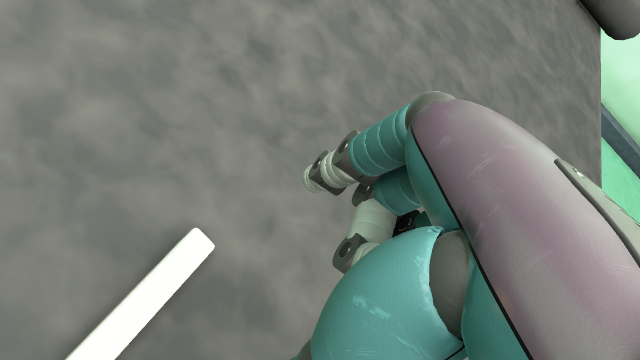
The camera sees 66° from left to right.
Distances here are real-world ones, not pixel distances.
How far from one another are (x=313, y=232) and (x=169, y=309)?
0.478 ft

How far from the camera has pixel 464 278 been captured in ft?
0.305

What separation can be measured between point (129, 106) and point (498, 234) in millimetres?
342

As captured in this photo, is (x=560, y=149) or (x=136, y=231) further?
(x=560, y=149)

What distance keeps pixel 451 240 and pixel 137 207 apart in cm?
29.9

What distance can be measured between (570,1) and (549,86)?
0.328m

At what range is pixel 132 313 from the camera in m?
0.319

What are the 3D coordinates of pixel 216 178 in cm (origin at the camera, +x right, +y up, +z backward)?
(-8.4, 0.1, -39.9)

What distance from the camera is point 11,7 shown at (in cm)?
34.4

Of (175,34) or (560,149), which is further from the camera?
(560,149)

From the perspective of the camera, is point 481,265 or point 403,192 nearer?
point 481,265

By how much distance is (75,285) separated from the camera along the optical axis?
0.314m

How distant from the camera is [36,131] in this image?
329 millimetres

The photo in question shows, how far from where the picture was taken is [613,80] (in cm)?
293.7

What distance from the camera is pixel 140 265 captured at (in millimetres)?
342

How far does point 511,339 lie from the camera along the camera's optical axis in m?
0.078

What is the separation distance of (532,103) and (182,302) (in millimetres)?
651

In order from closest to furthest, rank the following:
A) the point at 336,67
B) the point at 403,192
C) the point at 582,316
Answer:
1. the point at 582,316
2. the point at 403,192
3. the point at 336,67

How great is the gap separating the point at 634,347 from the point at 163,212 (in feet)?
1.102

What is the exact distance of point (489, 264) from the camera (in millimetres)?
87

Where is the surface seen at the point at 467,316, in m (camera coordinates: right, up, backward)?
(0.027, -0.025, -0.088)

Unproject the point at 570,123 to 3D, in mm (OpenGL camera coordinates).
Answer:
(433, 98, -847)

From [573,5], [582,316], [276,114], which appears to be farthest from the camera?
[573,5]
